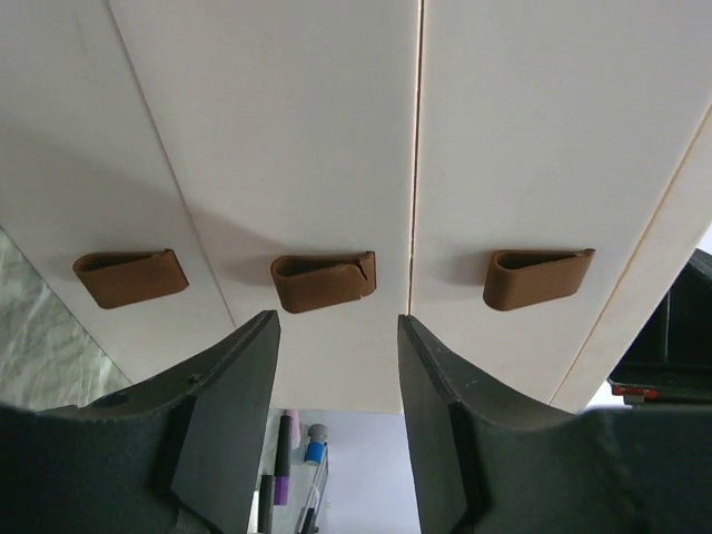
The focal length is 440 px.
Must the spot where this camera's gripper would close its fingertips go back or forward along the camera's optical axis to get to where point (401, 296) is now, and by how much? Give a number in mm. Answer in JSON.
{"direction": "forward", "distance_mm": 22}

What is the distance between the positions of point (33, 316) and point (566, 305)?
215 mm

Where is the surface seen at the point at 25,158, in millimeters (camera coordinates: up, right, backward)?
(36, -106, -138)

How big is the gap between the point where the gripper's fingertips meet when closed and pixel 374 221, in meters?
0.036

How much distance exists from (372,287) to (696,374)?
0.169m

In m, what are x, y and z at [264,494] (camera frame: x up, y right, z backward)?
(-0.249, -0.100, -0.479)

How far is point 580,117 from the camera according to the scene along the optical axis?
118 mm

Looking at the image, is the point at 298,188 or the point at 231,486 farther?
the point at 298,188

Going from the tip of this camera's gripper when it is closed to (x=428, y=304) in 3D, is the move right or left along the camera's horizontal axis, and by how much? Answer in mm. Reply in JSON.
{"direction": "right", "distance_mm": 36}

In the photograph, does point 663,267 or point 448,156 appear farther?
point 663,267

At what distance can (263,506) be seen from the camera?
0.472m

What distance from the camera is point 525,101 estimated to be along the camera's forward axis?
11.6 cm

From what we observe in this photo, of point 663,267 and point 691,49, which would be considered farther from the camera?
point 663,267

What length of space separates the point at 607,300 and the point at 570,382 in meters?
0.060

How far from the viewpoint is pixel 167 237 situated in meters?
0.158

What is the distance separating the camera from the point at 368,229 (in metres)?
0.149

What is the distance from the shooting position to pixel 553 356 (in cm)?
19.5

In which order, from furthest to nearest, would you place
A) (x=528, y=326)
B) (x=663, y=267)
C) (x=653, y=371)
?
(x=653, y=371) > (x=528, y=326) > (x=663, y=267)

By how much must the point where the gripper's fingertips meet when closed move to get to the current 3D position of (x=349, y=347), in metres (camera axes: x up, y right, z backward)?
(-0.018, 0.004, -0.051)

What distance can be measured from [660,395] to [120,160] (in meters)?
0.255

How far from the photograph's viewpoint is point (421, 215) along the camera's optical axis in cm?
14.4

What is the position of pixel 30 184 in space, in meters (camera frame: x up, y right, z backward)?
(0.029, -0.109, -0.145)

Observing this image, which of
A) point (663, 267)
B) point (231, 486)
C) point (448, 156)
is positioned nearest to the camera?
point (231, 486)

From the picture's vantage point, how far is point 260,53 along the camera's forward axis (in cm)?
11.1

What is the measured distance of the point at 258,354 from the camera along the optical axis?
11.9cm

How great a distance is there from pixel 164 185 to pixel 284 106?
0.051 metres

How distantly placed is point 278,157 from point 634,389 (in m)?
0.206
